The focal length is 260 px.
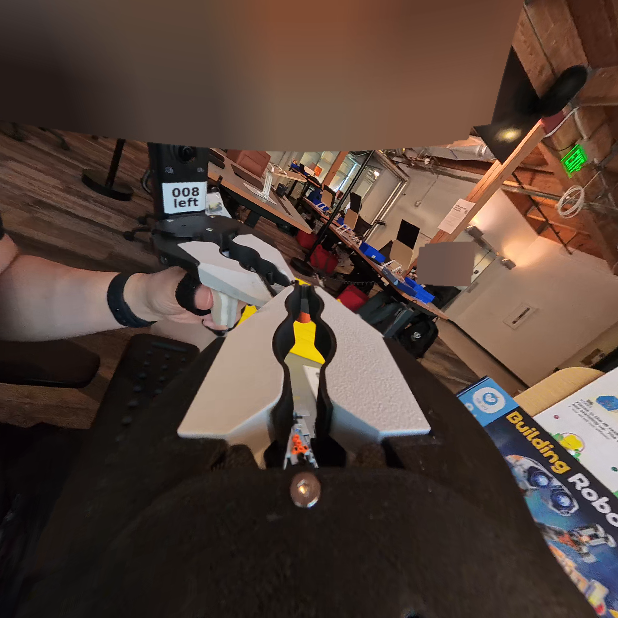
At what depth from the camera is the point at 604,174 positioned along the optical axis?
3528 millimetres

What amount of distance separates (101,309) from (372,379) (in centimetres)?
32.8

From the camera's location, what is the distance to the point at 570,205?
379.1 cm

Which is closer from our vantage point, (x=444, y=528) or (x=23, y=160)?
(x=444, y=528)

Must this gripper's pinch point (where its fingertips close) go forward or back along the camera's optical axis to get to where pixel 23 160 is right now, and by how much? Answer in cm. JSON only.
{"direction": "forward", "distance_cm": 182.0}

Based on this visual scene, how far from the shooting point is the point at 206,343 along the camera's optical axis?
47.4 centimetres

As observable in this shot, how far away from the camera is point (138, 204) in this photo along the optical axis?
2470 mm

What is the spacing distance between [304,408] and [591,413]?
480mm

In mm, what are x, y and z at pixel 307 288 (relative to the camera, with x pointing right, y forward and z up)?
(-1, 132, 10)

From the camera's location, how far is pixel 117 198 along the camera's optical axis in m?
2.330

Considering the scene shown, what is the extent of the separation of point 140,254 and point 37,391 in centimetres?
118.5

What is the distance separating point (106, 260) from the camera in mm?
1605

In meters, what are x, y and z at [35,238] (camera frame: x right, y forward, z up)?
(-1.505, 1.429, 0.388)

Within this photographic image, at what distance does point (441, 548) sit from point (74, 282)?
39.3cm

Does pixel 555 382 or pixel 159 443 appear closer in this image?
pixel 159 443

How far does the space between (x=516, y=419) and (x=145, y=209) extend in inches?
118.99

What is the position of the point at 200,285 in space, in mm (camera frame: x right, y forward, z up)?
(-82, 196, 18)

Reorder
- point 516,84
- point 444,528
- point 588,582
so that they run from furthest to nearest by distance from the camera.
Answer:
point 516,84 > point 588,582 > point 444,528

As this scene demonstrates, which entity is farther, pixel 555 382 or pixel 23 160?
pixel 23 160

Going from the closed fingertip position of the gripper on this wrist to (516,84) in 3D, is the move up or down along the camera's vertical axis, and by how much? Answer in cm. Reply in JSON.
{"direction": "up", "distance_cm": 223.9}

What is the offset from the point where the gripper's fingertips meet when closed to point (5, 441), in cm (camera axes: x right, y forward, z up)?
(-37.6, 17.0, -17.8)

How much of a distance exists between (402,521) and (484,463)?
1.02 inches

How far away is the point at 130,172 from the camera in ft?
10.030

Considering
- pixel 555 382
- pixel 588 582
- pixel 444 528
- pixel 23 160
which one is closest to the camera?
pixel 444 528

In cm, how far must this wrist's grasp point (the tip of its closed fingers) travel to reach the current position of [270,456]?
29.1

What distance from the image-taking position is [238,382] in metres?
0.078

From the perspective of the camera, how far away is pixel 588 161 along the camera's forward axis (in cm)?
334.5
